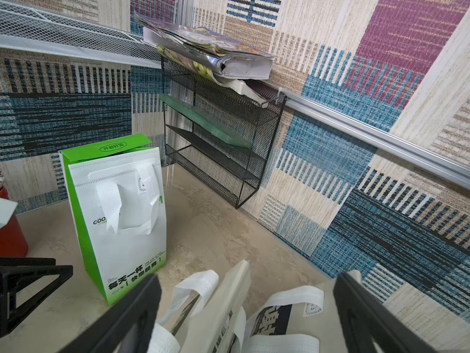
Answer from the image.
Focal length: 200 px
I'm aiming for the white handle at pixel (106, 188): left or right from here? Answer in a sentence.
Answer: To reach the white handle at pixel (106, 188), the hand has to go left.
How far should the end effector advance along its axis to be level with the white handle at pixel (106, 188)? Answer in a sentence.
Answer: The fingertips would draw even with the white handle at pixel (106, 188) after a forward move of 0.183 meters.
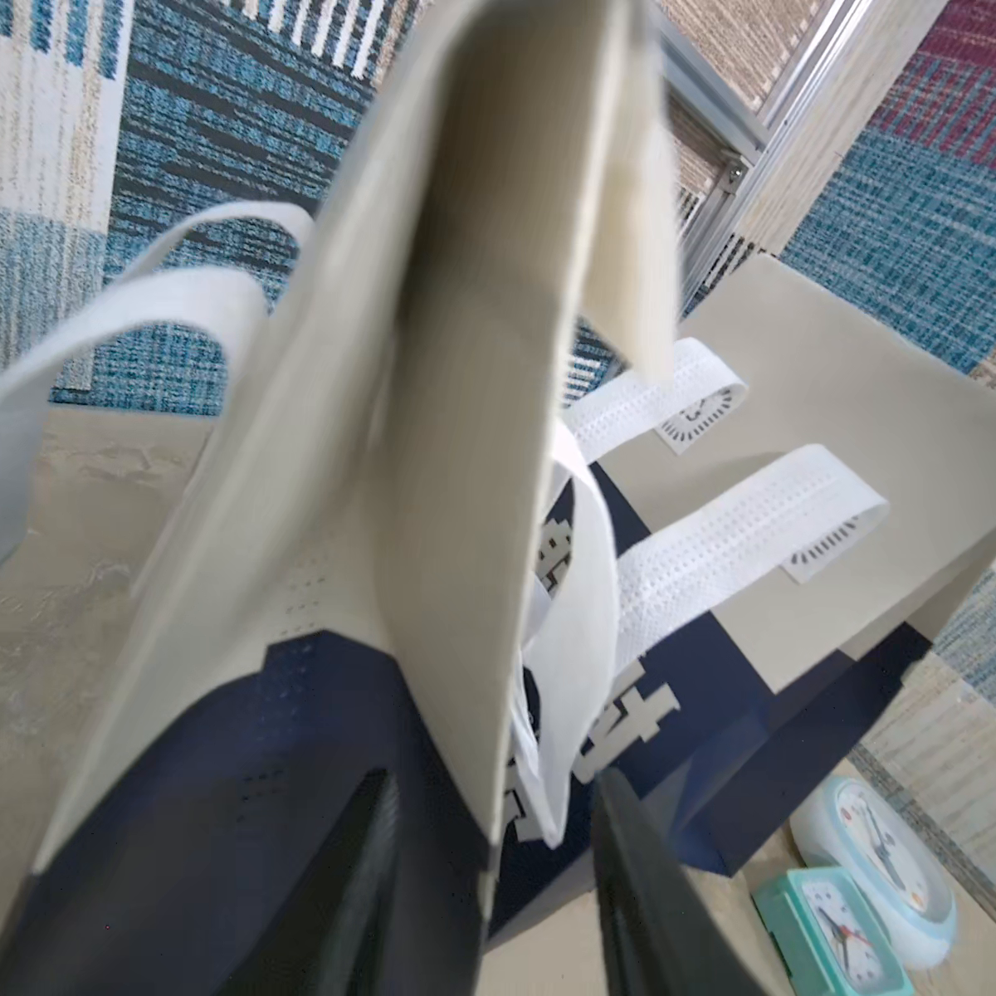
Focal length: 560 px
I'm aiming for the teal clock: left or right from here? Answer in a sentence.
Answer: To reach the teal clock, the hand has to go right.
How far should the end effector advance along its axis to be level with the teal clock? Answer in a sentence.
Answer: The fingertips would draw even with the teal clock after a forward move of 0.115 meters.
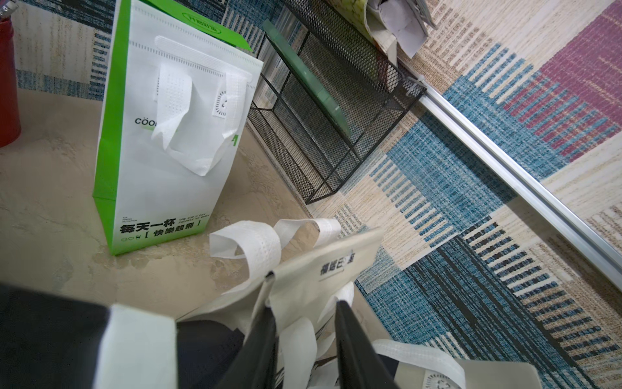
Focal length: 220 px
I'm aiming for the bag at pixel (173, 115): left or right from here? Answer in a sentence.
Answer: To reach the bag at pixel (173, 115), the hand has to go left.
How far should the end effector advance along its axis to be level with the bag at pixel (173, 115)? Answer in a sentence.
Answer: The fingertips would draw even with the bag at pixel (173, 115) after a forward move of 0.146 meters.
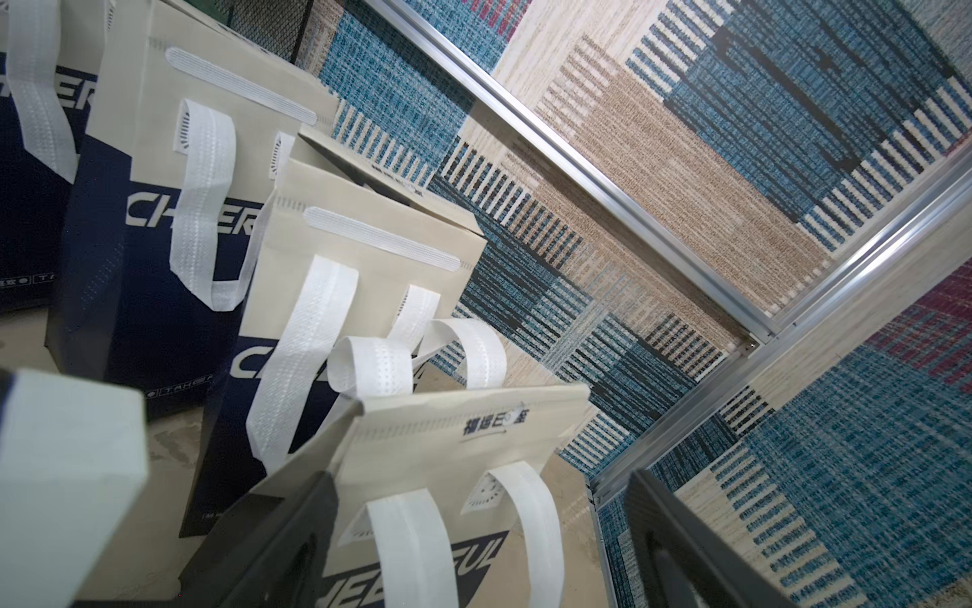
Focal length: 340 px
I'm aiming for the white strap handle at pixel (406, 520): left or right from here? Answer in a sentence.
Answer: To reach the white strap handle at pixel (406, 520), the hand has to go left.
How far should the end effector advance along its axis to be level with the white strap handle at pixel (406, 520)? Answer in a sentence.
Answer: The fingertips would draw even with the white strap handle at pixel (406, 520) after a forward move of 0.017 meters.
